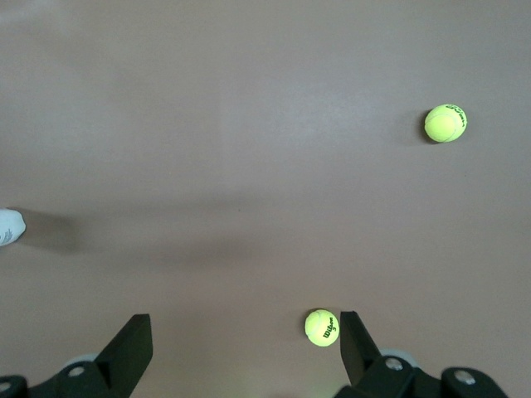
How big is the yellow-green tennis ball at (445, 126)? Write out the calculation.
True size ≈ 6.5 cm
Edges: (445, 104), (445, 142)
Size in the image = 142 − 104 = 38 px
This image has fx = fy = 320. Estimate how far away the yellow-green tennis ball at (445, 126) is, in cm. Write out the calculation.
Distance = focal length × true size / size in the image = 320 × 6.5 / 38 = 54.7 cm
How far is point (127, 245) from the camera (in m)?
0.659
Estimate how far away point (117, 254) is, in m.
0.663
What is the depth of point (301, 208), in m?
0.643
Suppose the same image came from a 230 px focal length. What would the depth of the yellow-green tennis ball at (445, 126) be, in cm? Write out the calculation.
Distance = focal length × true size / size in the image = 230 × 6.5 / 38 = 39.3 cm
